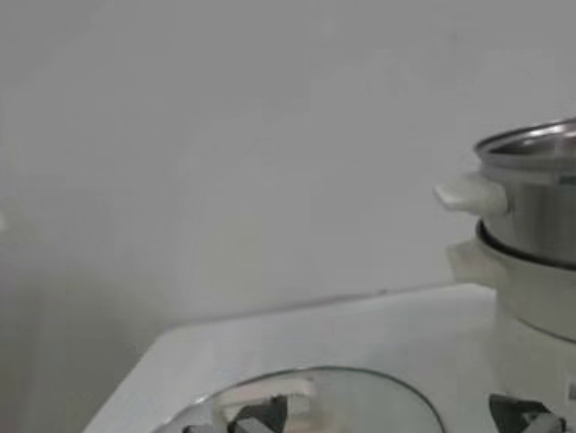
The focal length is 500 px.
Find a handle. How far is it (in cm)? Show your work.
Pixel: (472, 195)
Edge pixels: (436, 195), (506, 195)
Apparent size = 506 − 436 = 70 px
Actual size ≈ 5.3 cm
Depth = focal length × actual size ÷ apparent size = 500 × 5.3 ÷ 70 = 37.9 cm
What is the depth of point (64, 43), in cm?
60.6
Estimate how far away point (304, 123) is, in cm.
64.4
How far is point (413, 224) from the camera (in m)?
0.69
